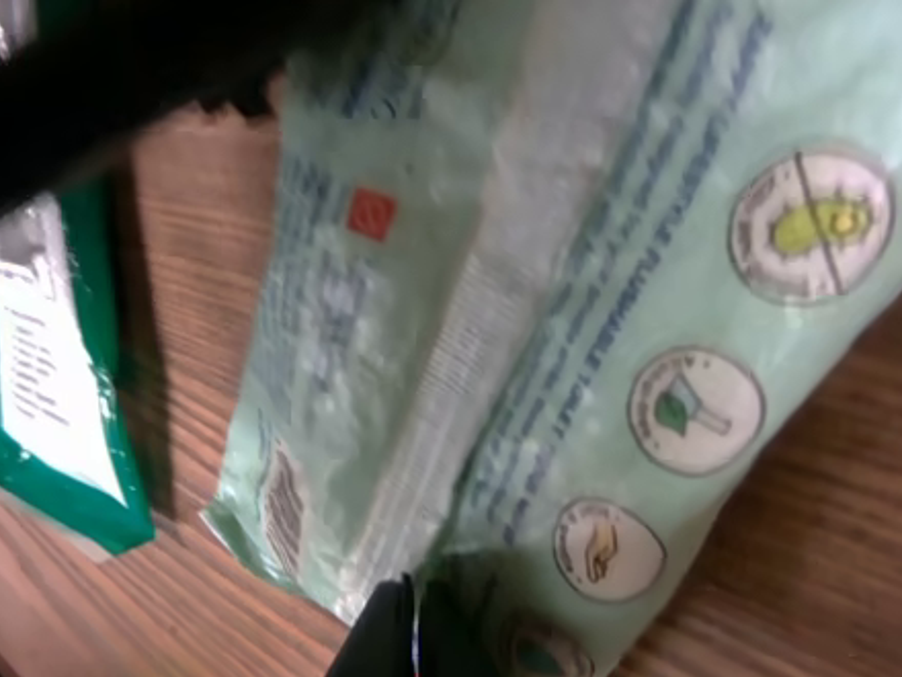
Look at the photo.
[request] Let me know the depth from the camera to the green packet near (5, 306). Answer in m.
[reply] Approx. 0.190 m
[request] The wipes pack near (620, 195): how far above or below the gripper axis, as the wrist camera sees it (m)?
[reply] 0.060 m up
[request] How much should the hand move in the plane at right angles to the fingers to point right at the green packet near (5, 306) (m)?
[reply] 0.119 m to the left, 0.008 m up
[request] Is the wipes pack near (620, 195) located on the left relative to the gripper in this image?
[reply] No
